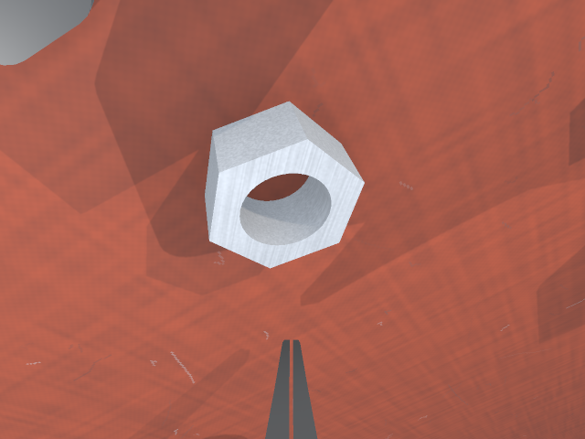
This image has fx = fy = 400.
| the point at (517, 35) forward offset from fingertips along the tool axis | 1 cm |
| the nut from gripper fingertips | 5 cm |
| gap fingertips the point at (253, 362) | 4 cm |
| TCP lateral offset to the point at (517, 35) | Right: 5 cm |
